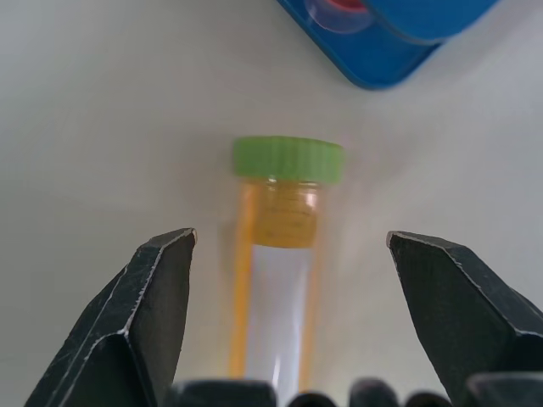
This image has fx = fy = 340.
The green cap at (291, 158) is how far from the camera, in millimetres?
110 millimetres

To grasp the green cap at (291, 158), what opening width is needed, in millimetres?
14 millimetres

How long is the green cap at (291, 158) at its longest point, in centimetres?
4.1 centimetres

